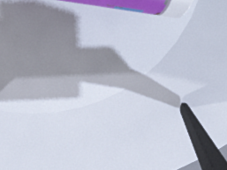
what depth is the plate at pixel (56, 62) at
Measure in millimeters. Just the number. 123
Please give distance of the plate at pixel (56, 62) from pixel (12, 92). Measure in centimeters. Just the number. 2.8
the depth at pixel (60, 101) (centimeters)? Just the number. 13.9
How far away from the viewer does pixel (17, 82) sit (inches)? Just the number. 5.0
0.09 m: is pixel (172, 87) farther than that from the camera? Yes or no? yes
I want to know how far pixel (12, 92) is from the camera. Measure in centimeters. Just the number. 13.1
